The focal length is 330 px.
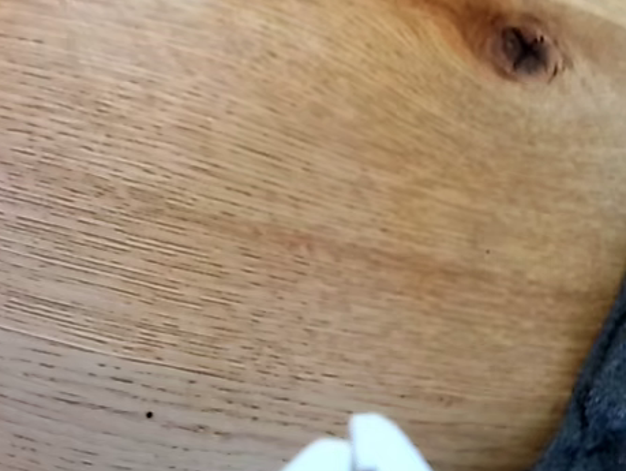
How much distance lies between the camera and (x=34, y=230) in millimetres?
90

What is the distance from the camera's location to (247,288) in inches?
3.86

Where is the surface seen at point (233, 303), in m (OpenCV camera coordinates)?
(-0.023, 0.020, 0.097)

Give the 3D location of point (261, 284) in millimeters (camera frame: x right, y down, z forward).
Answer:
(-15, 15, 99)

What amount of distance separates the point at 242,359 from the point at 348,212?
0.177 ft

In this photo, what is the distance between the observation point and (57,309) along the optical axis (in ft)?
0.295

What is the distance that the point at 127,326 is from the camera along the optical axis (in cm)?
9.3

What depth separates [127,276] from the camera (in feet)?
0.306

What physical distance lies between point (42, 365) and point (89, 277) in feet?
0.086

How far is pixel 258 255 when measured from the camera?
99 mm

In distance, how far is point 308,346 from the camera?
10.0 centimetres

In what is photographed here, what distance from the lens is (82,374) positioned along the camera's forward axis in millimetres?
90

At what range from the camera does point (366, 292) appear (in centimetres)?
10.3

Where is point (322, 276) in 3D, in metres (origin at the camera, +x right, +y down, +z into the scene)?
(0.003, 0.013, 0.102)
